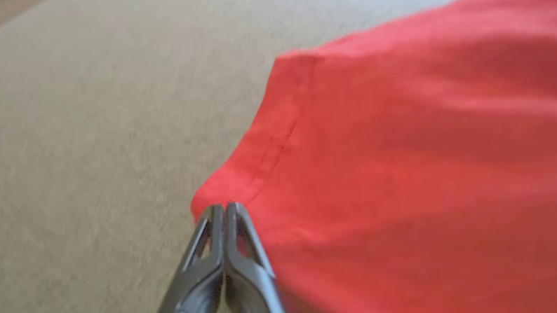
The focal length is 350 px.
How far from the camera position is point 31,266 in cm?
15.5

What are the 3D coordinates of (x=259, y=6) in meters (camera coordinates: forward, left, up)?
(0.309, 0.018, 0.129)

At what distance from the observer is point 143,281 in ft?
0.48

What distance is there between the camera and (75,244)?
0.526 feet

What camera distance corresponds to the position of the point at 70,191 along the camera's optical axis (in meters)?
0.18

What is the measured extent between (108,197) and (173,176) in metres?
0.04

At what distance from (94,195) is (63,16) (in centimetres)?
27.6

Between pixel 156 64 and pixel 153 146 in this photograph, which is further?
pixel 156 64

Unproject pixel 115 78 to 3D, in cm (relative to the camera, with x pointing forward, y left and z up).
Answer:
(25.0, 12.2, 6.0)

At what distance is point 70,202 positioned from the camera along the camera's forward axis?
0.18 meters

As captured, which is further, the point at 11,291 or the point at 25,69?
the point at 25,69

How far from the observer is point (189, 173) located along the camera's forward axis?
7.20 inches

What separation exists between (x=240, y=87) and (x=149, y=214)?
0.344 ft

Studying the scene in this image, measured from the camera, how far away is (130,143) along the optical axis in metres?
0.20

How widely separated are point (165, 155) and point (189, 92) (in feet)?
0.19

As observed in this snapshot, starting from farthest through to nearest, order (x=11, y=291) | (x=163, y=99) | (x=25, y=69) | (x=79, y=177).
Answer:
1. (x=25, y=69)
2. (x=163, y=99)
3. (x=79, y=177)
4. (x=11, y=291)

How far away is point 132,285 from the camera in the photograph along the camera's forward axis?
145 millimetres

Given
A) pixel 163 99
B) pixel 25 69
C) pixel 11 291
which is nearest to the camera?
pixel 11 291

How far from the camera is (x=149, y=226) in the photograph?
16.3 centimetres

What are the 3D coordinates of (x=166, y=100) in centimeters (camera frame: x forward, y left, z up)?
(22.6, 7.5, 3.8)

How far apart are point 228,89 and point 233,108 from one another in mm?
20

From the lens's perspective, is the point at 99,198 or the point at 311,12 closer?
the point at 99,198

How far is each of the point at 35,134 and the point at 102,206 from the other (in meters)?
0.10
